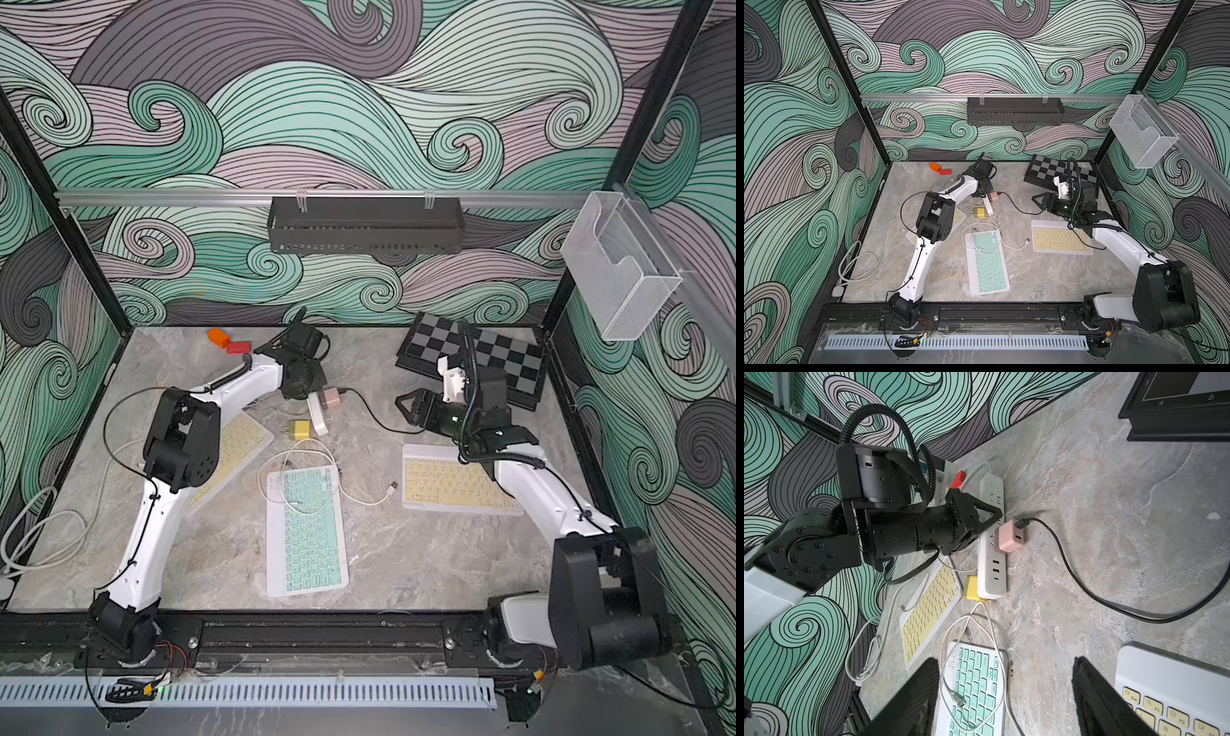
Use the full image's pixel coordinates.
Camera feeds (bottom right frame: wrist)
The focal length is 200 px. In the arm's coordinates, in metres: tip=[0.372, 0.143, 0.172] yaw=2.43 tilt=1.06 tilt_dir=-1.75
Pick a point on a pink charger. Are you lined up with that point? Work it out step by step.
Pink charger: pixel (1010, 536)
Going straight down, the gripper lands at: (1114, 654)
Error right in the picture ≈ -0.116 m
Error up in the picture ≈ 0.156 m
Picture right, in the arm's axes = (cos(yaw), sin(yaw)) = (cos(2.43), sin(2.43)) = (-0.757, 0.653)
Picture up, in the arm's axes = (-sin(yaw), cos(yaw)) = (-0.653, -0.757)
Move = error right * picture right + error up * picture up = -0.116 * (-0.757, 0.653) + 0.156 * (-0.653, -0.757) = (-0.014, -0.194) m
New position = tip + move = (0.372, 0.143) + (-0.014, -0.194) = (0.358, -0.051) m
Distance to move = sqrt((-0.014)^2 + (-0.194)^2) = 0.195 m
Lined up (within 0.02 m)? 0.195 >= 0.02, so no
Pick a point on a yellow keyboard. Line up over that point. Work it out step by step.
Yellow keyboard: pixel (1181, 720)
Going straight down, the gripper lands at: (1114, 654)
Error right in the picture ≈ 0.043 m
Error up in the picture ≈ -0.046 m
Picture right, in the arm's axes = (cos(yaw), sin(yaw)) = (cos(2.43), sin(2.43)) = (-0.757, 0.653)
Picture up, in the arm's axes = (-sin(yaw), cos(yaw)) = (-0.653, -0.757)
Move = error right * picture right + error up * picture up = 0.043 * (-0.757, 0.653) + (-0.046) * (-0.653, -0.757) = (-0.003, 0.063) m
New position = tip + move = (0.372, 0.143) + (-0.003, 0.063) = (0.369, 0.206) m
Distance to move = sqrt((-0.003)^2 + 0.063^2) = 0.063 m
Lined up before the move (within 0.02 m)? 0.063 >= 0.02, so no
